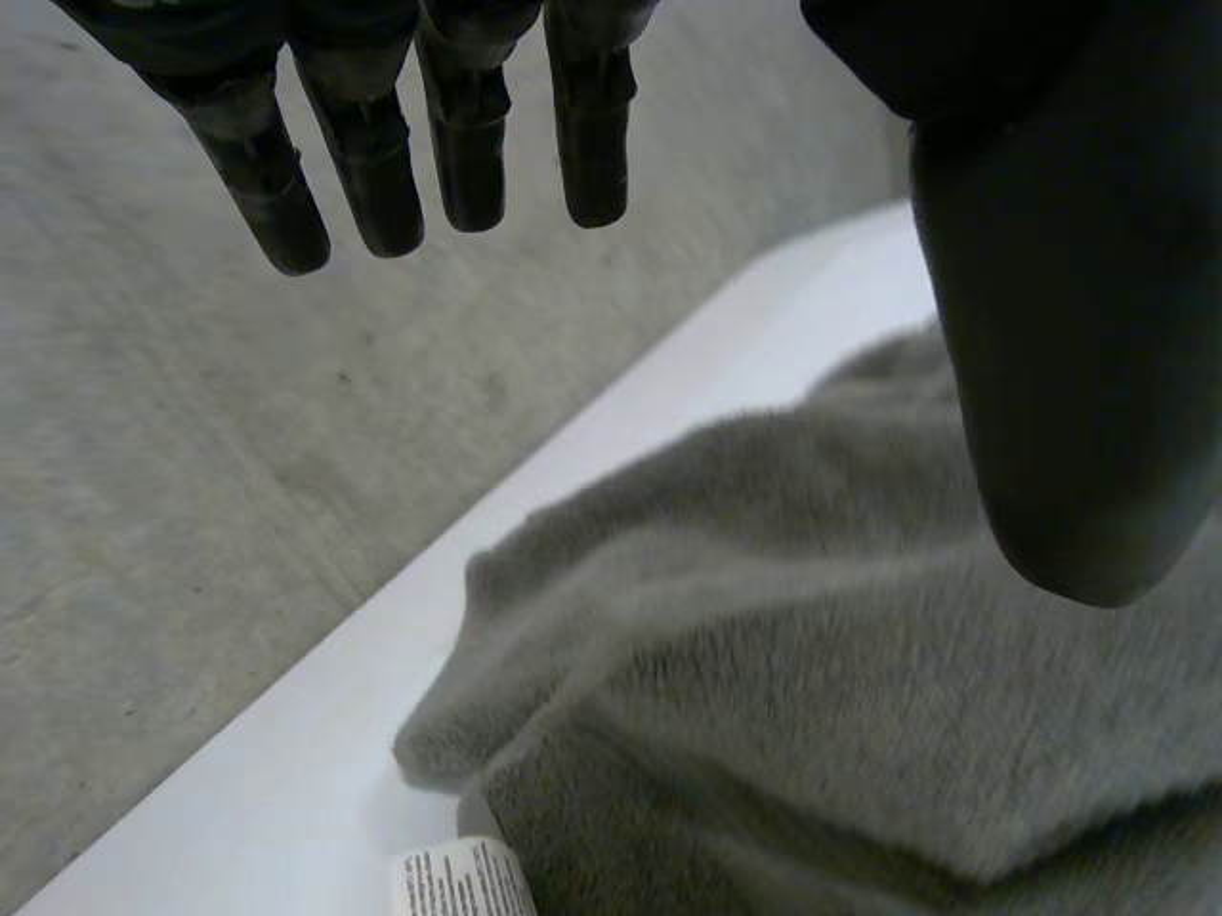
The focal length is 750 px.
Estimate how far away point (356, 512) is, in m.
0.593
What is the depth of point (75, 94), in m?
0.490
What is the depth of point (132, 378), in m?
0.501
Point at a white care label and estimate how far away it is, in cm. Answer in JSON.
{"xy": [468, 876], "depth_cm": 20.9}
